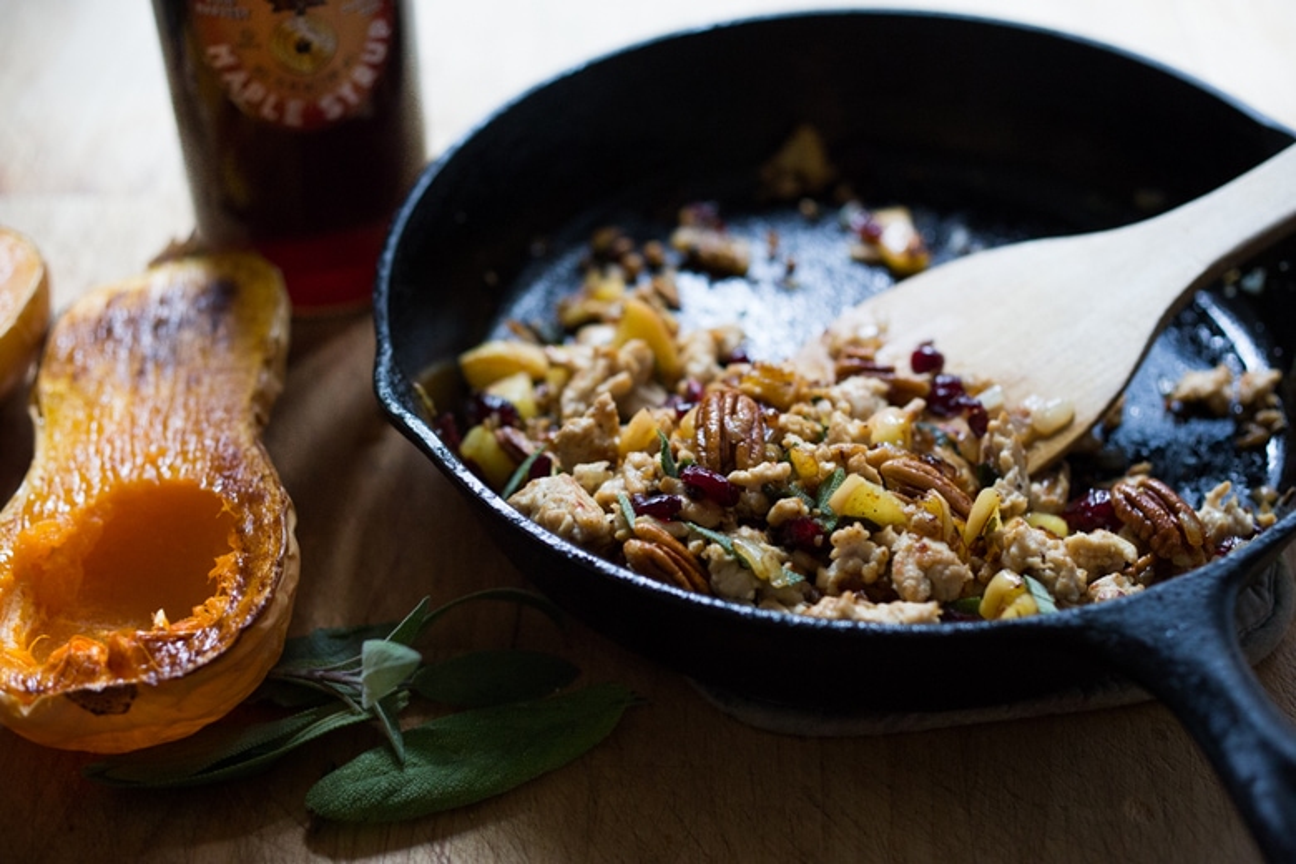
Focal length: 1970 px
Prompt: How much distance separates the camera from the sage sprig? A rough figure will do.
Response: 40 cm.

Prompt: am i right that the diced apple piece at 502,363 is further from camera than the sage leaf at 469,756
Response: Yep.

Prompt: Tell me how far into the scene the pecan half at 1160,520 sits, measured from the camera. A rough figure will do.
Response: 43 cm.

